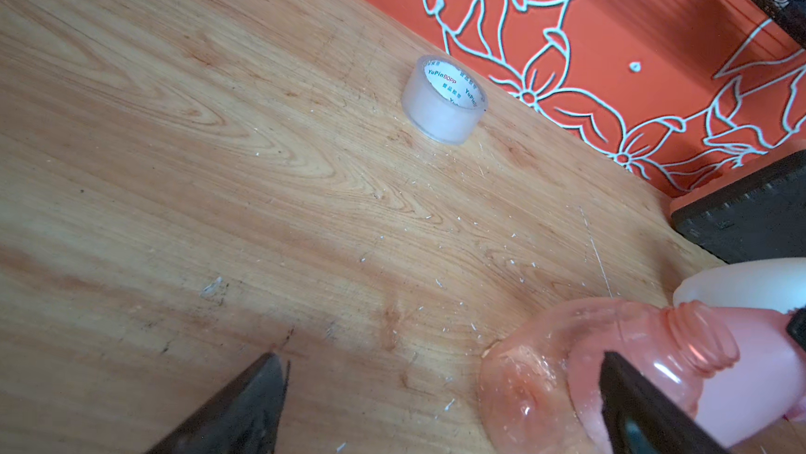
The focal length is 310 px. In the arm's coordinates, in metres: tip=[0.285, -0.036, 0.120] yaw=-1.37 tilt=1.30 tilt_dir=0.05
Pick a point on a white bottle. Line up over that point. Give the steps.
White bottle: pixel (780, 283)
Going straight down, the gripper lands at: (347, 433)
Offset right in the picture ≈ 0.376 m
Offset up in the picture ≈ 0.126 m
Picture right, in the arm's axes = (cos(yaw), sin(yaw)) = (cos(-1.37), sin(-1.37)) = (0.199, -0.980)
Picture up, in the arm's axes = (-sin(yaw), cos(yaw)) = (0.980, 0.199)
Move = offset right × picture right + offset up × picture up = 0.376 × (0.199, -0.980) + 0.126 × (0.980, 0.199) = (0.198, -0.343) m
Target = tip + move = (0.285, -0.036) + (0.198, -0.343) = (0.483, -0.379) m
Length of the move = √(0.198² + (-0.343)²) = 0.396 m
Lined up before the move (within 0.02 m)? 0.396 ≥ 0.02, so no
